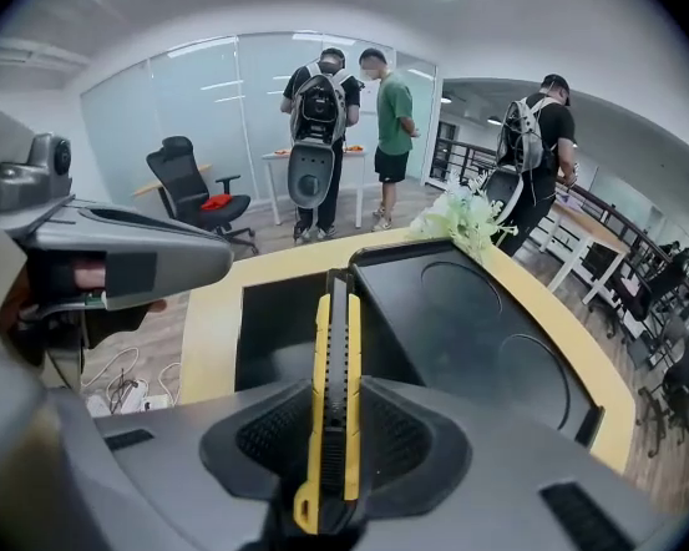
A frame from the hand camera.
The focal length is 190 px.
Q: Tell me the distance from the viewpoint to the spot at pixel (237, 140). A rough figure will do.
A: 2.0 m
Q: Find the distance between the spot at pixel (481, 374) and the camera. A rough figure will do.
A: 0.1 m
Q: Could you check if the spot at pixel (373, 193) is closer to the camera than 6.1 m? Return a boolean.
A: True
Q: Please report the distance between the lens and the spot at pixel (400, 234). A rough figure will do.
A: 0.4 m
Q: What depth does the camera see the spot at pixel (346, 206) at? A rough figure will do.
A: 2.5 m
Q: Farther one, the spot at pixel (253, 157) or the spot at pixel (431, 124)?
A: The spot at pixel (431, 124)
